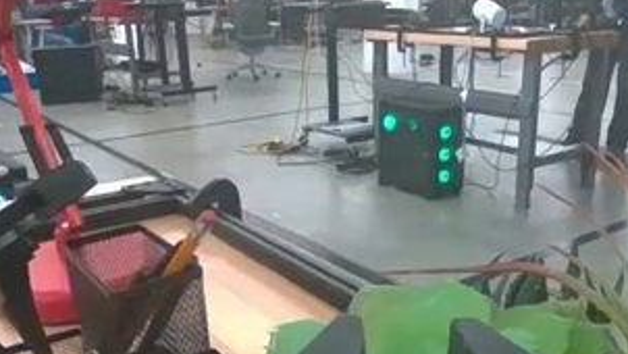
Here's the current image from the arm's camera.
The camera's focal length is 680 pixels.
The camera's distance to the spot at [504, 305] comes out to 19.2 centimeters.
In this photo, of the spot at [579, 302] and the spot at [181, 317], the more distant one is the spot at [181, 317].
How much farther the spot at [394, 134] is than the spot at [579, 317] from the camera: 344.1 centimeters.
The spot at [441, 113] has a depth from the camera of 340.4 centimeters.
Relative to the camera, the spot at [75, 167] sits at a depth of 42.2 centimeters.
